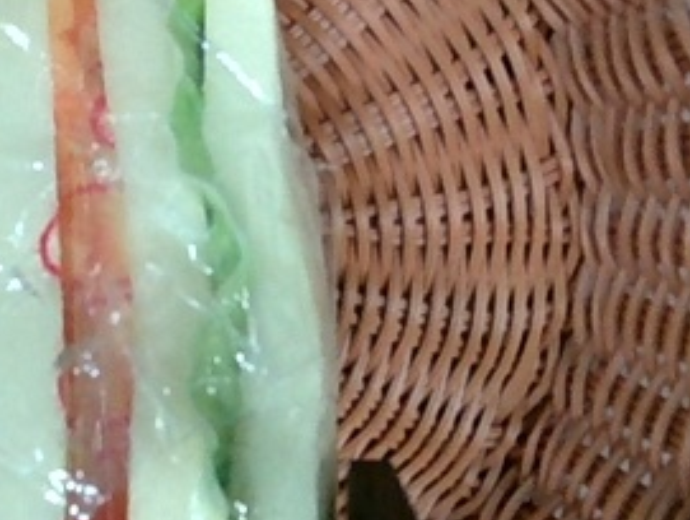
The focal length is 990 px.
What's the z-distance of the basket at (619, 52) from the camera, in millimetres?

Looks like 194 mm.

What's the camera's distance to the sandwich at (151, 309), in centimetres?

Roughly 13.2 cm.

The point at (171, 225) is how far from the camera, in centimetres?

It's 13.7 cm away.

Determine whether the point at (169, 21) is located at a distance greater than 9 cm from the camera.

Yep.

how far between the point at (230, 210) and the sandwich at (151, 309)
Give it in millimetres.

I get 19 mm.

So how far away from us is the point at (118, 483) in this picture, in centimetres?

It's about 12.5 cm away.

